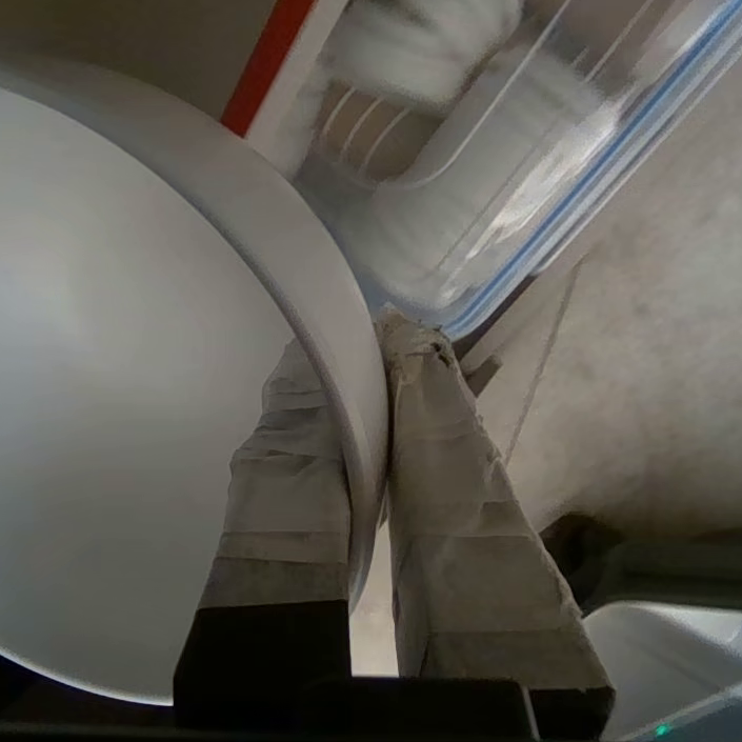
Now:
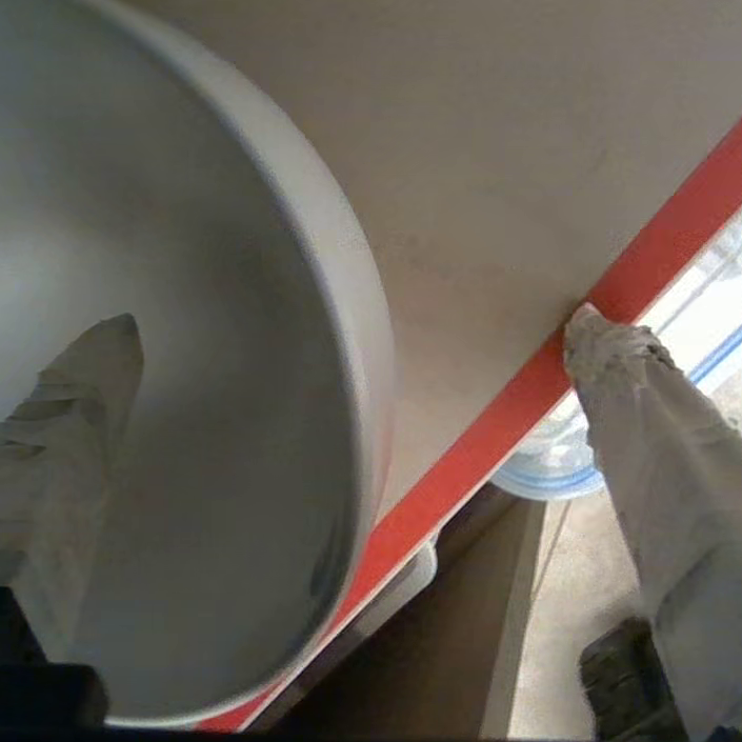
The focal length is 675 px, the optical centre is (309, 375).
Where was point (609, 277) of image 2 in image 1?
[261, 27]
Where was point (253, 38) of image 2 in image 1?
out of view
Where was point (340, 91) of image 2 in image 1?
out of view
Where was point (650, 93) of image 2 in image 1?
out of view
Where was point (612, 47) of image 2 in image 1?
out of view
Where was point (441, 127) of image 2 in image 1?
out of view
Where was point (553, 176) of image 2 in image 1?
out of view
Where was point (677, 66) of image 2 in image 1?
out of view
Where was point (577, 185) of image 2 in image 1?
out of view
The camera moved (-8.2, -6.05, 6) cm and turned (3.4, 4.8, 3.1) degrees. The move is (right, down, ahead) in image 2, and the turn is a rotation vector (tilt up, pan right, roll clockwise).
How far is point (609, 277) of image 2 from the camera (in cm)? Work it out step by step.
Match in image 1: (261, 27)
Lens distortion: small
Corrected for the turn = (261, 27) rotated by (-3.4, -4.8, -3.1) degrees = (188, 77)
Parallax in x = 188 − 609 = -421 px
Pixels from centre = 188 − 309 = -121 px
Depth = (focal length × move right − pixels from centre × move ahead) / parallax = (675 × (-8.2) − (-121) × 6) / (-421) = (-5535 − (-726)) / (-421) = -4809 / (-421) = 11.4 cm
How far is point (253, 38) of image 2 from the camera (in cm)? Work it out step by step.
Match in image 1: out of view, so can't triangulate
Depth ≈ 11.7 cm
